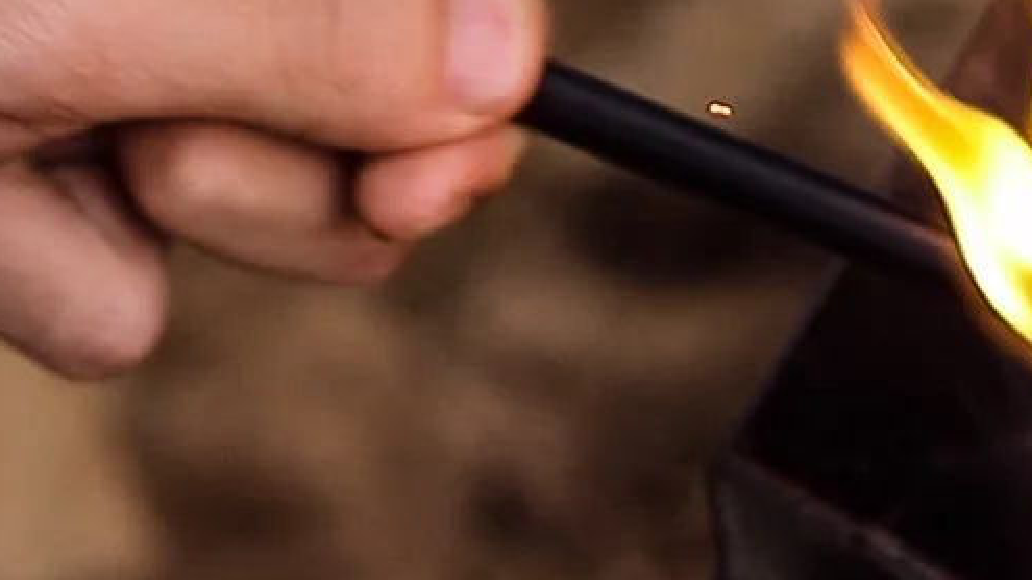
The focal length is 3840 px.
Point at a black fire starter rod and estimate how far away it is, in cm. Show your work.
Position in the image: (732, 174)
Edges: (536, 94), (953, 261)
Size in the image = sqrt((953 - 536)^2 + (261 - 94)^2) = 449 px
True size: about 5.3 cm
Distance = focal length * true size / size in the image = 3840 * 5.3 / 449 = 45.3 cm
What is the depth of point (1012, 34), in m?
0.468
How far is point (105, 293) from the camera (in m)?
0.555
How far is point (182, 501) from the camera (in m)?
0.647
